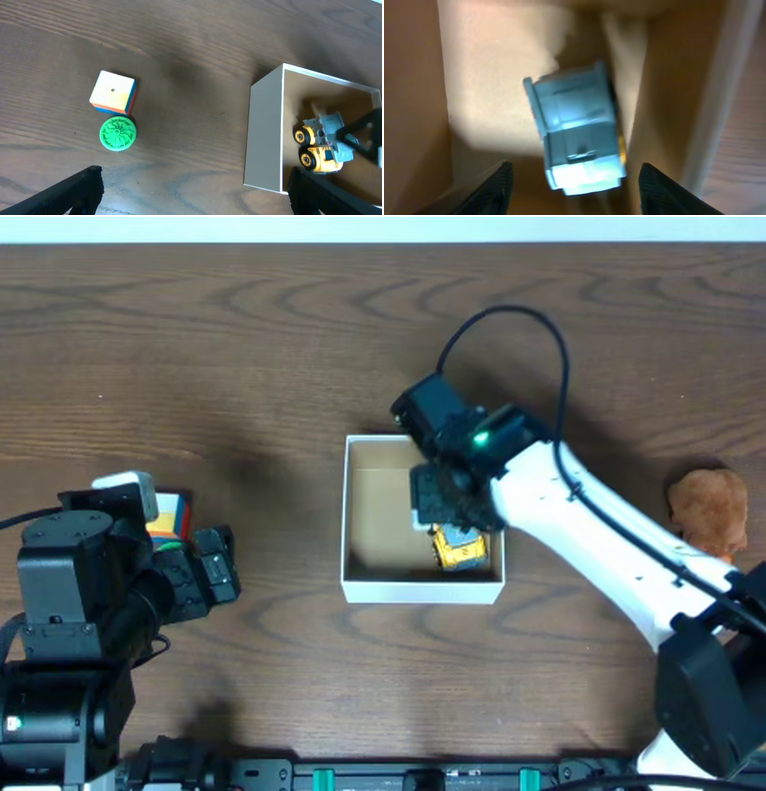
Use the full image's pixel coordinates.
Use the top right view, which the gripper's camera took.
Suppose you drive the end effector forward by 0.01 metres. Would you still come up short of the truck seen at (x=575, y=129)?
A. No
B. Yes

B

